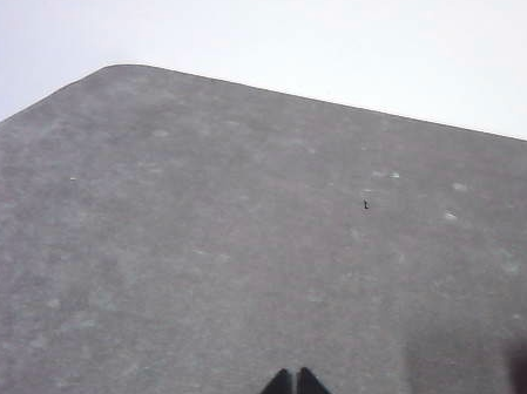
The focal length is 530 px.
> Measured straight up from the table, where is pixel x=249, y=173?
Its height is 0.000 m.
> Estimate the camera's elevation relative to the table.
It's 0.215 m up.
